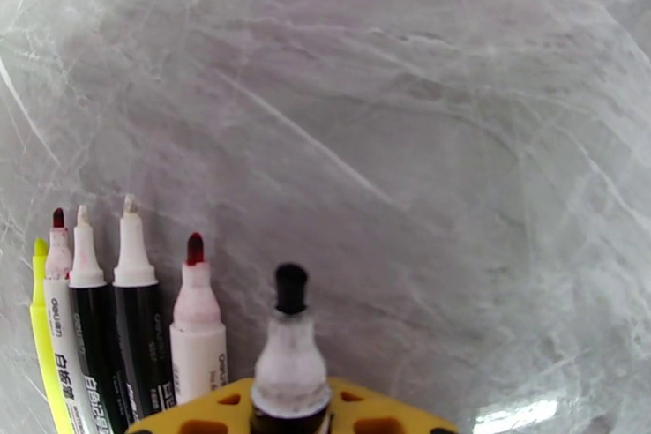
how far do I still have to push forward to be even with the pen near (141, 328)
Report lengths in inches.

Roughly 0.5 in.

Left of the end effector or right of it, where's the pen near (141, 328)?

It's left for the pen near (141, 328).

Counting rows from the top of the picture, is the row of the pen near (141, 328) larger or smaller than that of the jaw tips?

The row number is smaller for the pen near (141, 328).

